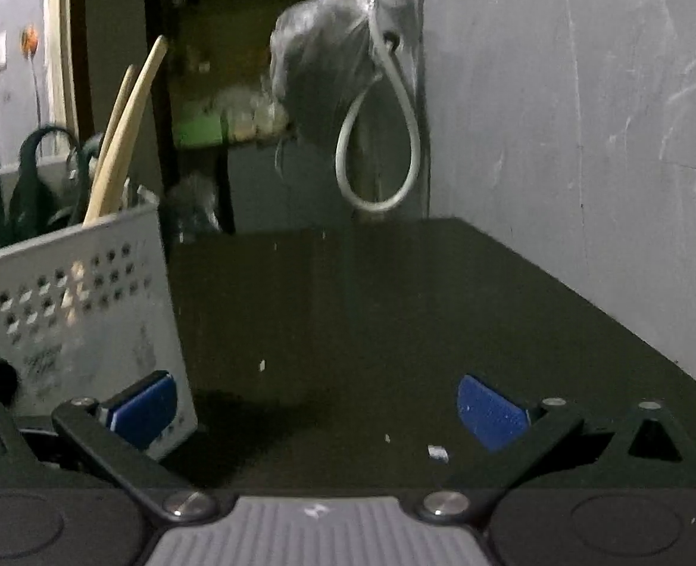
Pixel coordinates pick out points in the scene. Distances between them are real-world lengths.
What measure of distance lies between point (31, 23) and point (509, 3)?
106.7cm

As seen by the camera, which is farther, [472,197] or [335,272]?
[472,197]

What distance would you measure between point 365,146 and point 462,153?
312mm

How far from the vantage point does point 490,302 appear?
0.39m

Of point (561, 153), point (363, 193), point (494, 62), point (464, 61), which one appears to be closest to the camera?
point (561, 153)

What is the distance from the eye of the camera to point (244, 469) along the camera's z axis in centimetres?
21.4

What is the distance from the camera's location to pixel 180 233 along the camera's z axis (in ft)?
5.95

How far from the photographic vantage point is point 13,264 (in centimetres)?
14.0

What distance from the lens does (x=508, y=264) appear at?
1.590 ft

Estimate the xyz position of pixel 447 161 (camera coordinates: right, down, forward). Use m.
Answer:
(0.186, -0.223, 0.781)

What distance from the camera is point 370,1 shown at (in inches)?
27.78

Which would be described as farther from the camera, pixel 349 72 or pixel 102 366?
pixel 349 72

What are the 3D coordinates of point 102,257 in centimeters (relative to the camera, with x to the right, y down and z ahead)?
(-11.2, -1.1, 18.0)

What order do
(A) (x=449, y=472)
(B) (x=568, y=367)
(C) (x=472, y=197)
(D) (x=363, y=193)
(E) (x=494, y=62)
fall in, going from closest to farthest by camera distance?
(A) (x=449, y=472) < (B) (x=568, y=367) < (E) (x=494, y=62) < (C) (x=472, y=197) < (D) (x=363, y=193)

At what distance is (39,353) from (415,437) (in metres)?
0.19

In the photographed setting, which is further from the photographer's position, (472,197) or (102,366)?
(472,197)

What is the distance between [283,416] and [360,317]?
0.488 feet

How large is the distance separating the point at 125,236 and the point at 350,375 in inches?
6.87

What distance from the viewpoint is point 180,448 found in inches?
9.00

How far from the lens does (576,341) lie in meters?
0.31

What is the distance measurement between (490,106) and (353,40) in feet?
1.06

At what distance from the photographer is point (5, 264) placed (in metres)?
0.14

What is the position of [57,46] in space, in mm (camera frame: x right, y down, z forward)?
(-697, -575, 784)
